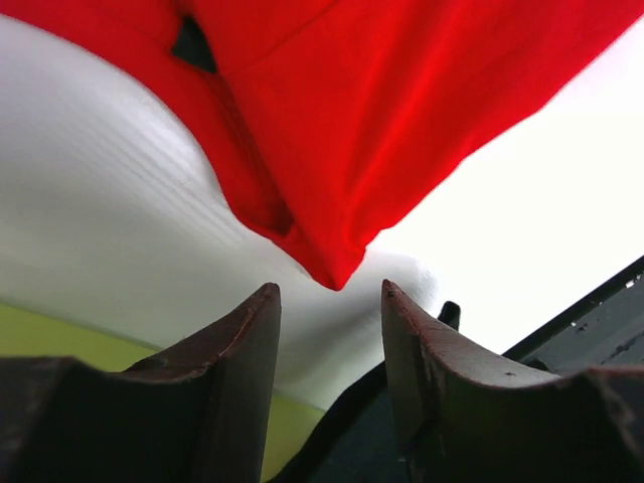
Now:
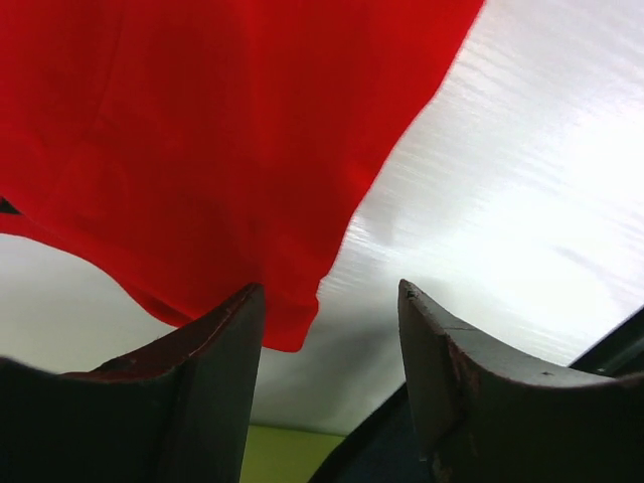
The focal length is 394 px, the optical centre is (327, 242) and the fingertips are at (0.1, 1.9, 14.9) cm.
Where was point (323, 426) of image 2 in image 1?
[288, 389]
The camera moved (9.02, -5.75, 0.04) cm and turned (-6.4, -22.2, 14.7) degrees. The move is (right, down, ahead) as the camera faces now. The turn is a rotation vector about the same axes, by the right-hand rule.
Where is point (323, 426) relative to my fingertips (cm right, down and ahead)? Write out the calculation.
Same point in image 1: (288, 389)
Lens distortion: small
With the camera's turn undone = (288, 389) rotated by (6.4, 22.2, -14.7) degrees = (476, 332)
Parallax in x = 476 - 323 = 153 px
Pixels from centre = 476 - 327 = 149 px
Depth = (focal length × move right - pixels from centre × move ahead) / parallax = (394 × 9.02 - 149 × 0.04) / 153 = (3553.88 - 5.96) / 153 = 3547.92 / 153 = 23.2 cm
Right of the camera = (x - centre x) × depth / focal length = (323 - 327) × 23.2 / 394 = -0.2 cm
Down from the camera = (y - centre y) × depth / focal length = (426 - 242) × 23.2 / 394 = 10.8 cm
Offset = (right, down, depth) - fingertips = (-0.2, 10.8, 23.2) - (0.1, 1.9, 14.9) = (-0.3, 8.9, 8.3) cm
Between the fingers? no
